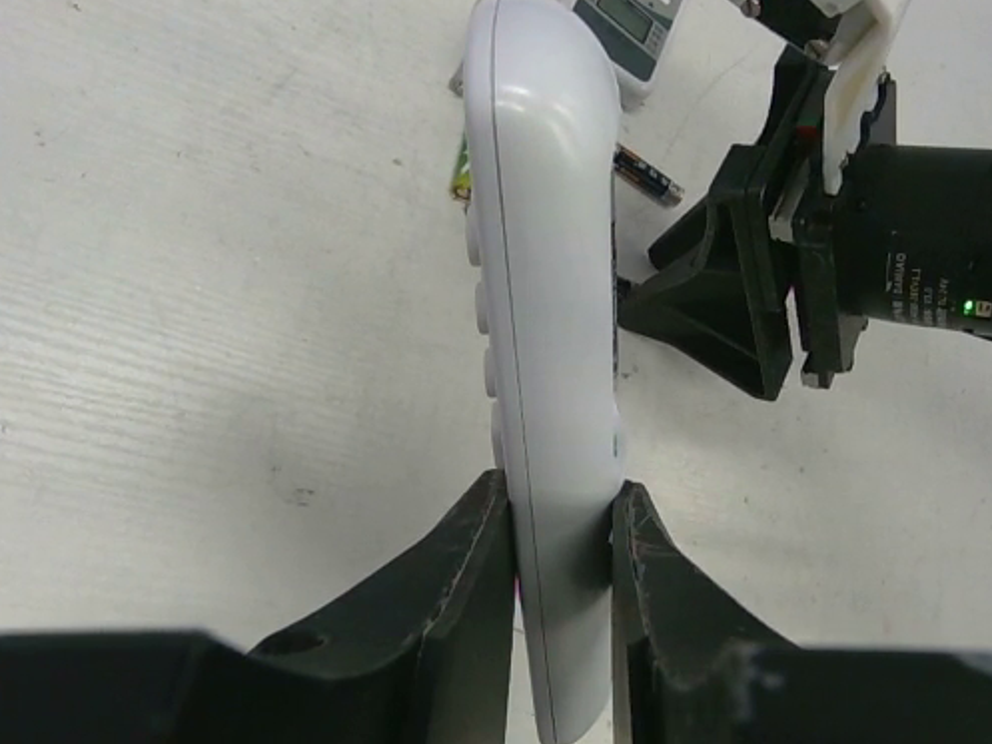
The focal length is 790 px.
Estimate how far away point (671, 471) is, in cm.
34.2
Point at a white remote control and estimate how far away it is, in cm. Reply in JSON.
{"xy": [541, 96], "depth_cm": 9.2}
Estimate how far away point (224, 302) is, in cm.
25.8
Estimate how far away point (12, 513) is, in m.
0.22
